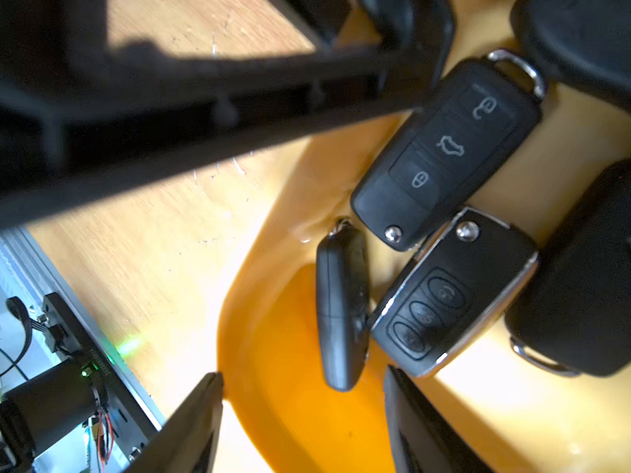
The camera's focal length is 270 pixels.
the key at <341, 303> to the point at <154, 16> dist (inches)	7.3
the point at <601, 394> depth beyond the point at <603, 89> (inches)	1.1
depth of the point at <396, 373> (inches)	3.6
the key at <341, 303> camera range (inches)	4.2
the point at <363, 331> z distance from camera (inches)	4.6
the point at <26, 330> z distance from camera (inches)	10.6
